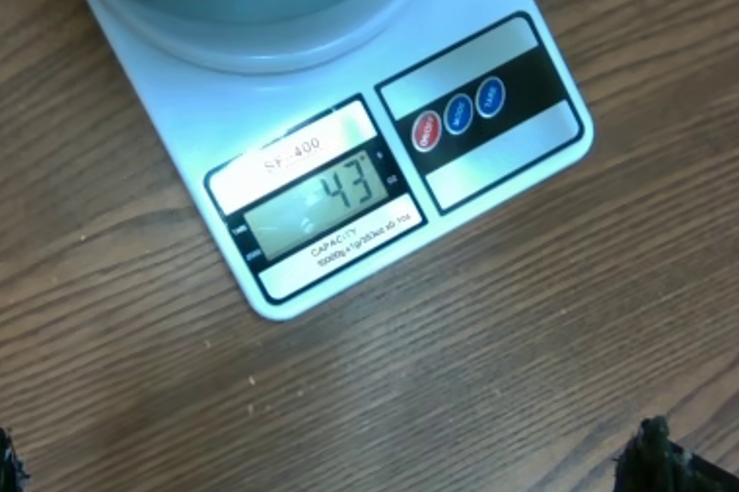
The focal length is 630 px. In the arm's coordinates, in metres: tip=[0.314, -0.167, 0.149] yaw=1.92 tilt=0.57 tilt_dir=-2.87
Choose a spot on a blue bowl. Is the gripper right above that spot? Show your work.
Blue bowl: pixel (232, 2)
Where the gripper would land: (303, 372)
Offset right in the picture ≈ -0.022 m
Offset up in the picture ≈ 0.105 m
Picture right, in the arm's axes = (cos(yaw), sin(yaw)) = (cos(1.92), sin(1.92)) = (-0.342, 0.940)
Picture up, in the arm's axes = (-sin(yaw), cos(yaw)) = (-0.940, -0.342)
Move = offset right × picture right + offset up × picture up = -0.022 × (-0.342, 0.940) + 0.105 × (-0.940, -0.342) = (-0.091, -0.057) m
Goal = tip + move = (0.314, -0.167) + (-0.091, -0.057) = (0.223, -0.224) m
Distance to move = √((-0.091)² + (-0.057)²) = 0.107 m
Lined up (within 0.02 m)? 0.107 ≥ 0.02, so no
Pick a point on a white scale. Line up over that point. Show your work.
White scale: pixel (356, 121)
Where the gripper would land: (303, 372)
Offset right in the picture ≈ 0.017 m
Offset up in the picture ≈ 0.095 m
Picture right, in the arm's axes = (cos(yaw), sin(yaw)) = (cos(1.92), sin(1.92)) = (-0.342, 0.940)
Picture up, in the arm's axes = (-sin(yaw), cos(yaw)) = (-0.940, -0.342)
Move = offset right × picture right + offset up × picture up = 0.017 × (-0.342, 0.940) + 0.095 × (-0.940, -0.342) = (-0.095, -0.017) m
Goal = tip + move = (0.314, -0.167) + (-0.095, -0.017) = (0.219, -0.184) m
Distance to move = √((-0.095)² + (-0.017)²) = 0.097 m
Already lined up (within 0.02 m)? 0.097 ≥ 0.02, so no
